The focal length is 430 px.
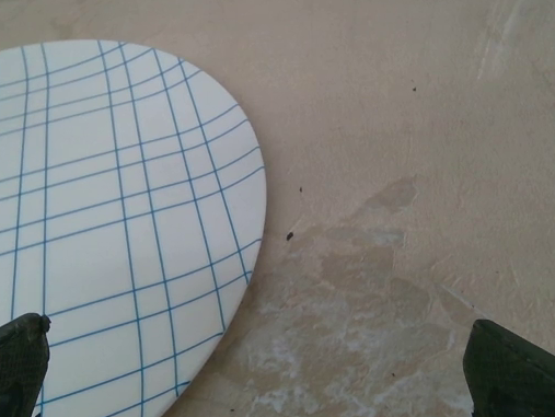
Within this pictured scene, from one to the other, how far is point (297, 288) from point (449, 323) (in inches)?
2.20

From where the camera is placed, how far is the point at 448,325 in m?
0.159

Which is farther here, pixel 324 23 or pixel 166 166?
pixel 324 23

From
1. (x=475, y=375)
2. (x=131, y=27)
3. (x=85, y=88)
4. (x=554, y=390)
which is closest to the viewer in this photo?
(x=554, y=390)

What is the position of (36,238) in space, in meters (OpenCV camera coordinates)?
(-0.106, 0.013, 0.183)

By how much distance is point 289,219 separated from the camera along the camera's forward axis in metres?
0.189

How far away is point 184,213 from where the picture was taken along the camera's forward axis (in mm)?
186

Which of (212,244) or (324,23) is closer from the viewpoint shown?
(212,244)

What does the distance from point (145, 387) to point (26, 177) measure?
0.411ft

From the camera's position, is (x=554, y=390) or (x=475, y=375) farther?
(x=475, y=375)

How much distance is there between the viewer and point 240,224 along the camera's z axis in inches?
7.00

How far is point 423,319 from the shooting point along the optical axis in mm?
161

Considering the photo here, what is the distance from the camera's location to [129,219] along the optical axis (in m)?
0.186

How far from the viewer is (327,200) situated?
19.3 cm

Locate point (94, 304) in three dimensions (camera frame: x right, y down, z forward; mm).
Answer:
(-71, 37, 163)

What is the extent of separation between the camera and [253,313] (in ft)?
0.539

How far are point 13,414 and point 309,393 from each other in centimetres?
9.3

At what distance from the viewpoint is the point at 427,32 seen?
0.869 feet

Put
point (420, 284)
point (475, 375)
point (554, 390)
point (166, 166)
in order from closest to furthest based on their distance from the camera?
point (554, 390) < point (475, 375) < point (420, 284) < point (166, 166)

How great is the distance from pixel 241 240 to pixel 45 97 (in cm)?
15.6

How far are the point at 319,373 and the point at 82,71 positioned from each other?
0.701 ft

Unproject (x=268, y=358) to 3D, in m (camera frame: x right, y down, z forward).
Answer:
(-0.003, 0.053, 0.154)

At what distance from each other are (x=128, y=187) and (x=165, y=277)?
5.3 centimetres
